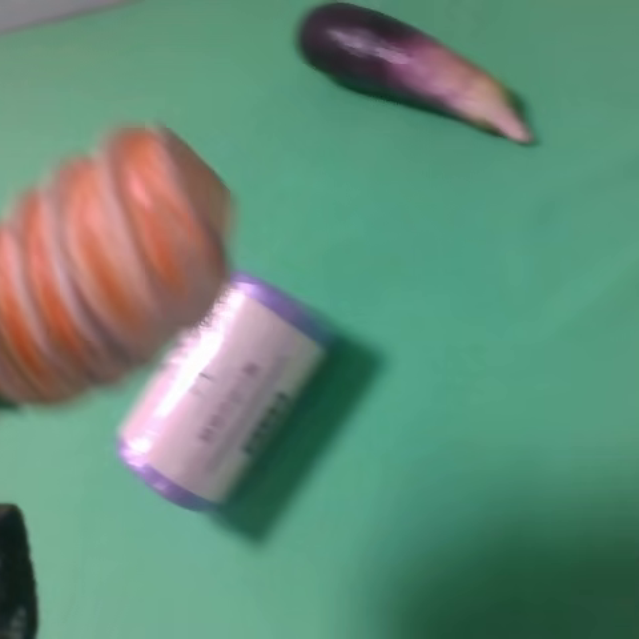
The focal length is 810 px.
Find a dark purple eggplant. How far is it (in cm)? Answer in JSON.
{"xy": [409, 65], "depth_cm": 45.4}
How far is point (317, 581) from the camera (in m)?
0.385
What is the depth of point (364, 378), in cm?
41.9
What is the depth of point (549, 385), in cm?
36.8
